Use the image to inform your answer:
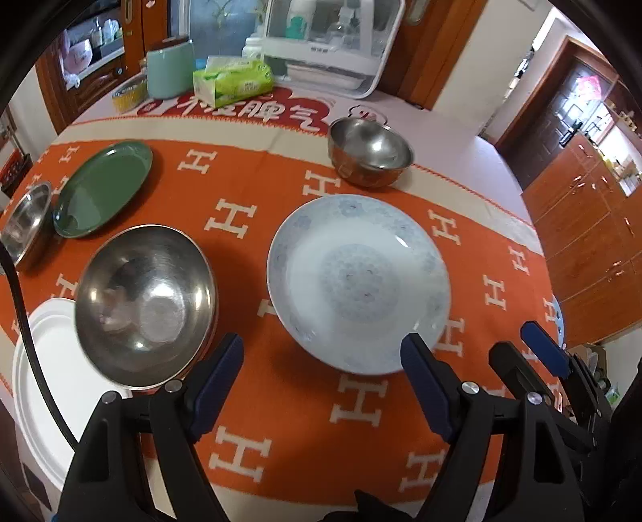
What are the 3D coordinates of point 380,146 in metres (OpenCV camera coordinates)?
(0.082, -0.167, 0.292)

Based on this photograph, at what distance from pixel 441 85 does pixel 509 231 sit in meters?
0.41

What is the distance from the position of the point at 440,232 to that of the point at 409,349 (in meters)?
0.25

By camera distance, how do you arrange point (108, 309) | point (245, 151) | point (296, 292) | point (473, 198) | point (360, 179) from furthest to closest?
point (473, 198) → point (245, 151) → point (360, 179) → point (296, 292) → point (108, 309)

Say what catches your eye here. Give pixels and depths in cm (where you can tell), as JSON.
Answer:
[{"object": "green tissue pack", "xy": [233, 82], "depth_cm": 31.3}, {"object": "yellow tin", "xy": [129, 94]}, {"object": "plain white plate", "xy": [75, 381]}, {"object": "mint canister", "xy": [171, 68]}, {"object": "green plate", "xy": [104, 189]}, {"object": "large steel bowl", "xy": [149, 305], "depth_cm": 16.5}]

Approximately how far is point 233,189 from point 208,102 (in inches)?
9.71

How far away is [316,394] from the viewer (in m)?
0.19

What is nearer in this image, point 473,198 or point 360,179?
point 360,179

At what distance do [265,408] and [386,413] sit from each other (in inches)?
4.23

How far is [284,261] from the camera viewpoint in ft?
0.72

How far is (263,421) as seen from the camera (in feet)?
0.56

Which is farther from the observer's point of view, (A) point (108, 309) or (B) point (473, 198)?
(B) point (473, 198)

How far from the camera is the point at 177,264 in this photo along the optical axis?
0.527 feet

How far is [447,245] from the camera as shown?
290 mm

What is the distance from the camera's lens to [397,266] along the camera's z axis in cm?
25.0

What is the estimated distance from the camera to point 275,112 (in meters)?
0.36

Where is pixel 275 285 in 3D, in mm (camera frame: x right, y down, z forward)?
(-36, 10, 198)

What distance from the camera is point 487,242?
1.030ft
